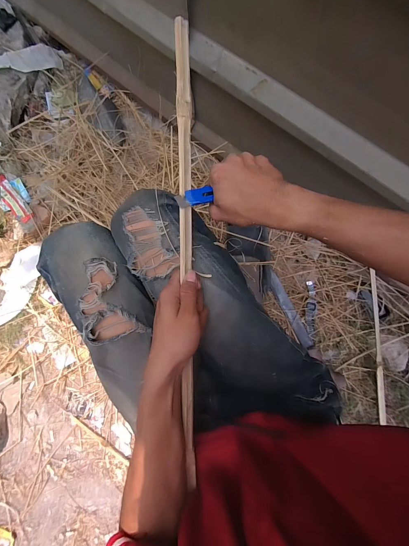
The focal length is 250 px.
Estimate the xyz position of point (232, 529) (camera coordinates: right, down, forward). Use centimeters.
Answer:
(2.5, 24.7, 25.7)

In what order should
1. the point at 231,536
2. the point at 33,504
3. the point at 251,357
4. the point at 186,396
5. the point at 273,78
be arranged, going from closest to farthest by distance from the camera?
the point at 231,536, the point at 186,396, the point at 251,357, the point at 273,78, the point at 33,504

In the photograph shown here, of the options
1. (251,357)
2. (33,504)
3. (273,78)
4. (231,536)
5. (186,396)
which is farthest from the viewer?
(33,504)

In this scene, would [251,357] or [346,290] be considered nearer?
[251,357]

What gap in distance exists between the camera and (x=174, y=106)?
725 millimetres

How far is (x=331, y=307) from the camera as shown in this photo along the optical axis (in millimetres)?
765

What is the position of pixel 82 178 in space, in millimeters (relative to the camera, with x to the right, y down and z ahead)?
(-410, -316, 772)

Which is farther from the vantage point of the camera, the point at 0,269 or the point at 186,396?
the point at 0,269

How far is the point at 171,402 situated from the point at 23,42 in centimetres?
125.6

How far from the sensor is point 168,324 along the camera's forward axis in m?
0.30

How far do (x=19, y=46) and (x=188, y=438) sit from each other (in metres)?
1.30

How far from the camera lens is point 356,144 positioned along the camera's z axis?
47.4cm

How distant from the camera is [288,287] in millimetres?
791

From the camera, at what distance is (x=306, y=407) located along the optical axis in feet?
1.39

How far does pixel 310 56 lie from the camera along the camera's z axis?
40.3 cm

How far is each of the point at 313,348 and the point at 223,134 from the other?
0.67 meters

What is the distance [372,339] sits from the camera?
0.77 m

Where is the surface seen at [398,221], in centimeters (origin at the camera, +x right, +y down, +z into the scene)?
(20.8, -5.7, 28.2)

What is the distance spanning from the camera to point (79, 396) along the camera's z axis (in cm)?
79.2

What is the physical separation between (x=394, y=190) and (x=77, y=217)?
83.3cm

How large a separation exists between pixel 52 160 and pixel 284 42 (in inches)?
28.87

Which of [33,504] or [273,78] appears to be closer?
[273,78]

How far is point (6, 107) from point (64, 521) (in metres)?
1.34
